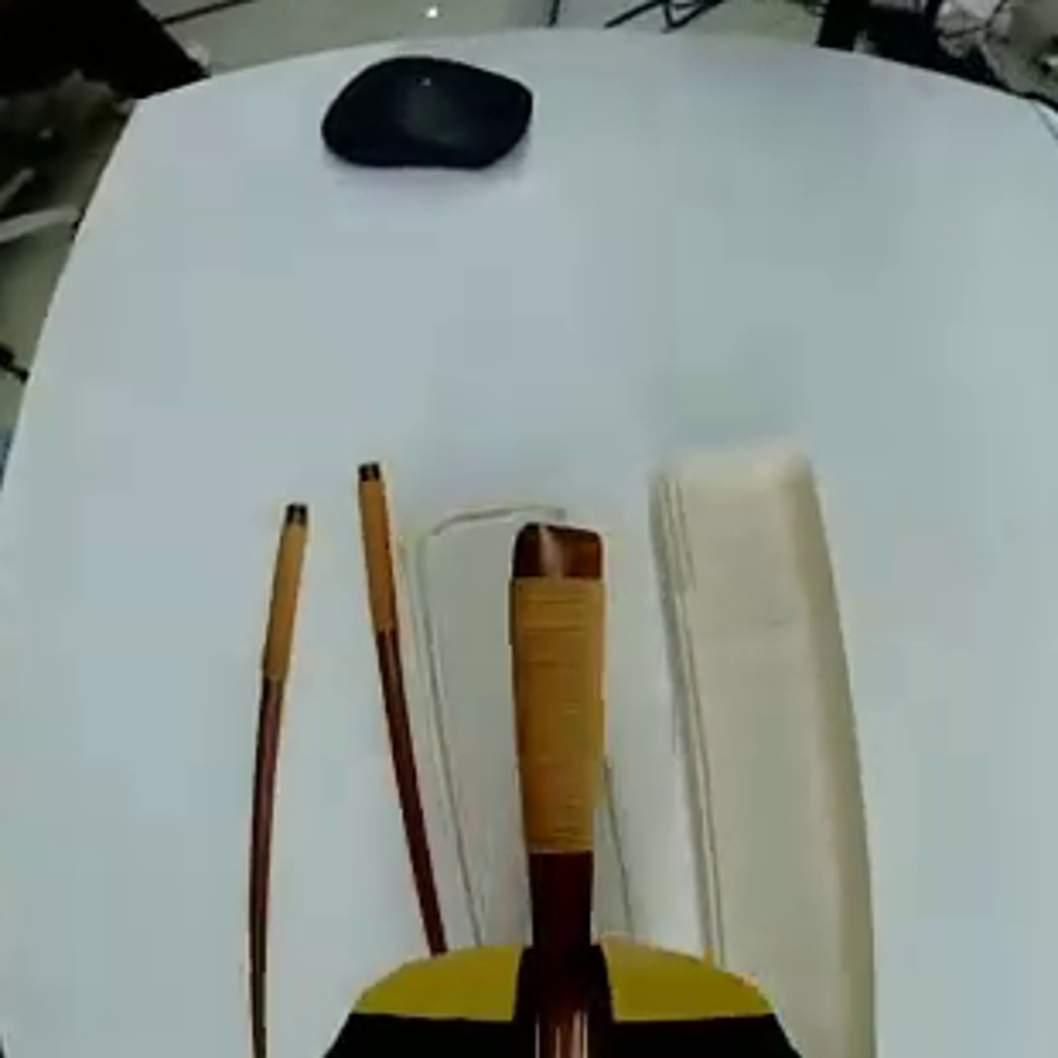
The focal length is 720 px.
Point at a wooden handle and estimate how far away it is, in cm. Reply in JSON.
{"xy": [554, 558], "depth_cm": 12.5}
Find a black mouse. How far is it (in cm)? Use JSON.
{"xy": [411, 114], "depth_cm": 26.3}
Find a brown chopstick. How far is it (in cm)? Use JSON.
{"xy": [370, 472], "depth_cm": 25.0}
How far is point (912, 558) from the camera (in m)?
0.242
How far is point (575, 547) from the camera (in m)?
0.126
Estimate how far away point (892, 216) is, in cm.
27.2
